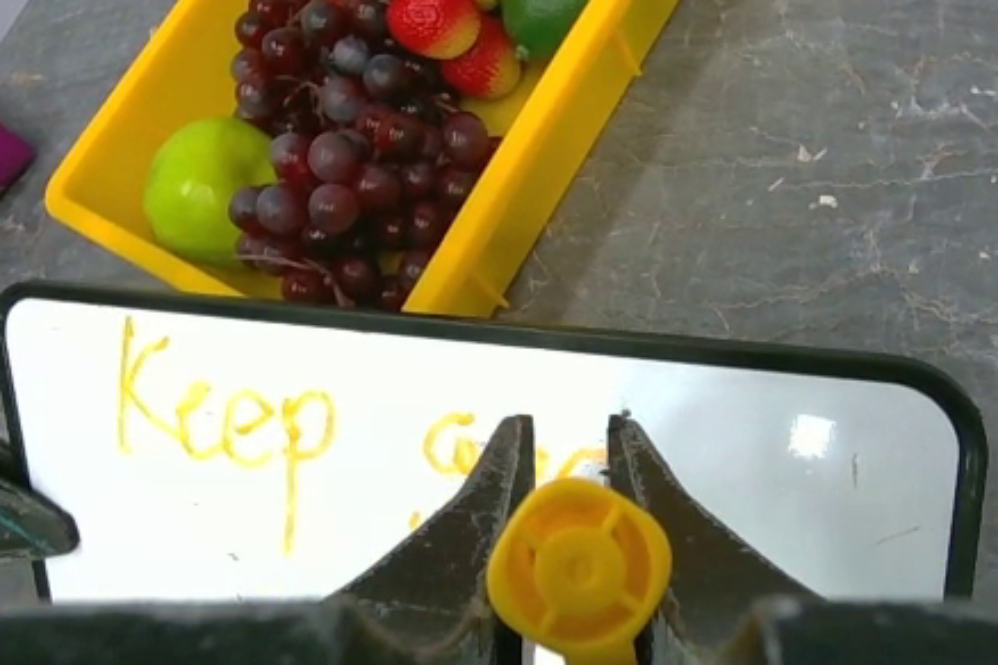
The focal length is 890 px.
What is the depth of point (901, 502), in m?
0.195
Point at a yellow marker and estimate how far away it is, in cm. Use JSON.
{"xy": [582, 559], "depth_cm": 8.1}
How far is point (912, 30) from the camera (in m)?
0.382
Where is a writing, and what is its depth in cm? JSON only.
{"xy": [249, 429], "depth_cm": 25.8}
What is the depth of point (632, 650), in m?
0.079
